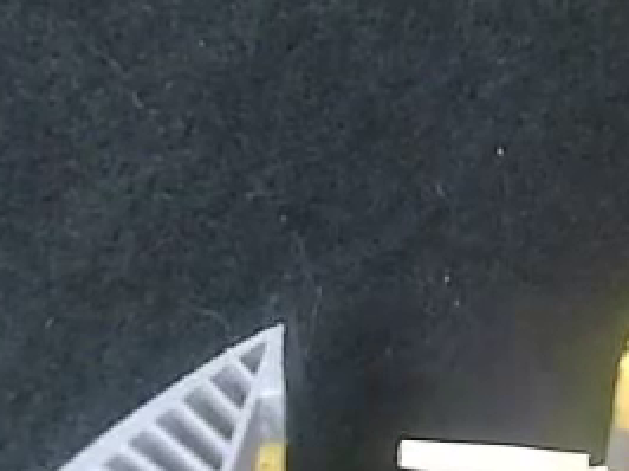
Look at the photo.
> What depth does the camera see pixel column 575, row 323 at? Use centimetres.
15.8 centimetres
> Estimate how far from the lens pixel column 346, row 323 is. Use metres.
0.154 metres
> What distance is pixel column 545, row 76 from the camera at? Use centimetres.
16.2 centimetres
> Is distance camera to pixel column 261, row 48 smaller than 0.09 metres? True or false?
false
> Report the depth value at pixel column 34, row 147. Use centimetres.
15.2 centimetres
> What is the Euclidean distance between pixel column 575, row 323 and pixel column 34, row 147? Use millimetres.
81 millimetres
